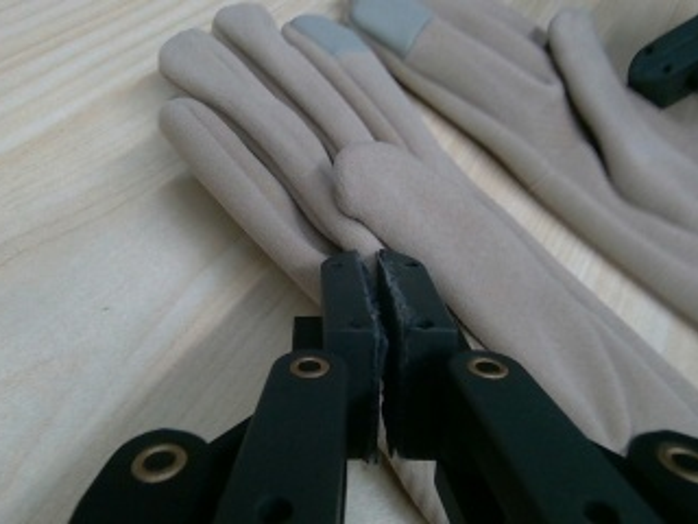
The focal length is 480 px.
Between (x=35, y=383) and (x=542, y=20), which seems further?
(x=542, y=20)

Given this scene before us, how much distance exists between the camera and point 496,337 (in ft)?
0.367

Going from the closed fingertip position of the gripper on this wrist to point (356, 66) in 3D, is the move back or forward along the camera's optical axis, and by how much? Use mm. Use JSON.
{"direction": "forward", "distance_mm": 45}

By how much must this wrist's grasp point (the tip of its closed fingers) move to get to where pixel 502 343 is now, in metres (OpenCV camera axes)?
(0.031, 0.011, -0.003)

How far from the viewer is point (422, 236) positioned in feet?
0.373

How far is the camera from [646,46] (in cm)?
19.8

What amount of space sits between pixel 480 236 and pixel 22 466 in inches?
4.51

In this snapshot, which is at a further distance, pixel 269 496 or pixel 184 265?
pixel 184 265

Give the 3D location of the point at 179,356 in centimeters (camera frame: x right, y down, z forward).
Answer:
(-4.1, 2.3, 11.2)

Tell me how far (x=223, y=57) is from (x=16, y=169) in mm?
64

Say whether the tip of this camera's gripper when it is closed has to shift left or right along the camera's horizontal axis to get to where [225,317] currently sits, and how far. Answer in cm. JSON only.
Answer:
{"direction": "left", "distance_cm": 3.6}

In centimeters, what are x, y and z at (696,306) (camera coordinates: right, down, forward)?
(11.8, 1.5, 16.5)

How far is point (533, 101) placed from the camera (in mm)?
181

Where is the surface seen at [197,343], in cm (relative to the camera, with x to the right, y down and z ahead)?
(-3.7, 2.0, 11.4)

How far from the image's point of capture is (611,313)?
0.156 m

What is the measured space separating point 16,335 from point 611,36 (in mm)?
284

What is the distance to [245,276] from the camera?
126 mm

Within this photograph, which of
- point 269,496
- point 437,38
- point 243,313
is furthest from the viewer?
point 437,38

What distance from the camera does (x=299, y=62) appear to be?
5.76 inches

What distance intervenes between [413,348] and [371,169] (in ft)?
0.171

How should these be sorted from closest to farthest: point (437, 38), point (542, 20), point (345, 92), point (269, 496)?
1. point (269, 496)
2. point (345, 92)
3. point (437, 38)
4. point (542, 20)

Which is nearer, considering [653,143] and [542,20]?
[653,143]

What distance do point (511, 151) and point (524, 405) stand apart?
0.130 m

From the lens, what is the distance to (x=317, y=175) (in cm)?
11.6

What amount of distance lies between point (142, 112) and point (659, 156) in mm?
182

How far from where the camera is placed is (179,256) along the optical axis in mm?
123

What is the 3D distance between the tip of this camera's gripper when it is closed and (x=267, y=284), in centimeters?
2.8
